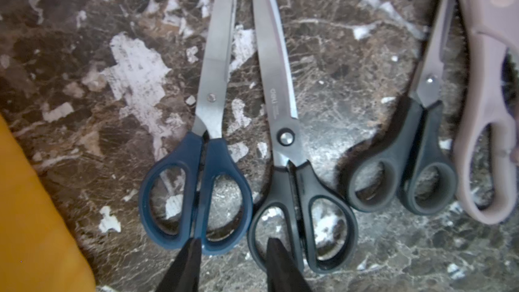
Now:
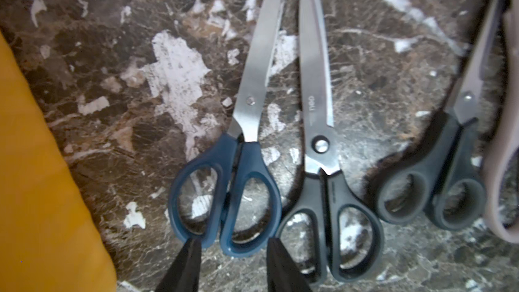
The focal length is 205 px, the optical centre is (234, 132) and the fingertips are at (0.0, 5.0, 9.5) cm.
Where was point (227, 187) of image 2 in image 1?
[196, 186]
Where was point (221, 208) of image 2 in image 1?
[191, 207]
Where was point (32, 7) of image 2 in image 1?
out of view
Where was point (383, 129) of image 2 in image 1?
[349, 118]
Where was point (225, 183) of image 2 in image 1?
[193, 181]
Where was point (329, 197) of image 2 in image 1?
[299, 189]
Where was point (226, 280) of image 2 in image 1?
[207, 279]
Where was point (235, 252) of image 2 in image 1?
[211, 250]
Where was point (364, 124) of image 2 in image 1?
[329, 114]
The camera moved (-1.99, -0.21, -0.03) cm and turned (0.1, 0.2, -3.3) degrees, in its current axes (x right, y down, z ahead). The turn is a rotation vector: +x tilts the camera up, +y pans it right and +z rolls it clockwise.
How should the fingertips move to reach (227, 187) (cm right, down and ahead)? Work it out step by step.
Match in image 1: (196, 186)
Lens distortion: small
Corrected for the turn = (196, 186) rotated by (-0.1, -0.2, 3.3) degrees = (192, 184)
Parallax in x = 192 - 227 = -35 px
Pixels from centre = 192 - 234 = -42 px
Depth = (focal length * move right - pixels from centre * move ahead) / parallax = (205 * (-1.99) - (-42) * (-0.03)) / (-35) = (-407.95 - 1.26) / (-35) = -409.21 / (-35) = 11.7 cm
Right of the camera = (x - centre x) * depth / focal length = (227 - 234) * 11.7 / 205 = -0.4 cm
Down from the camera = (y - centre y) * depth / focal length = (187 - 132) * 11.7 / 205 = 3.1 cm
Offset = (right, down, depth) - fingertips = (-0.4, 3.1, 11.7) - (0.0, 5.0, 9.5) = (-0.4, -1.9, 2.2) cm
Is that point where the fingertips would close? no
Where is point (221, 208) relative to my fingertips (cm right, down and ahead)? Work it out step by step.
Match in image 1: (191, 207)
Lens distortion: small
Corrected for the turn = (191, 207) rotated by (-0.1, -0.2, 3.3) degrees = (186, 205)
Parallax in x = 186 - 221 = -35 px
Pixels from centre = 186 - 234 = -48 px
Depth = (focal length * move right - pixels from centre * move ahead) / parallax = (205 * (-1.99) - (-48) * (-0.03)) / (-35) = (-407.95 - 1.44) / (-35) = -409.39 / (-35) = 11.7 cm
Right of the camera: about -0.7 cm
Down from the camera: about 4.0 cm
Offset = (right, down, depth) - fingertips = (-0.7, 4.0, 11.7) - (0.0, 5.0, 9.5) = (-0.7, -1.0, 2.2) cm
Is that point where the fingertips would close? no
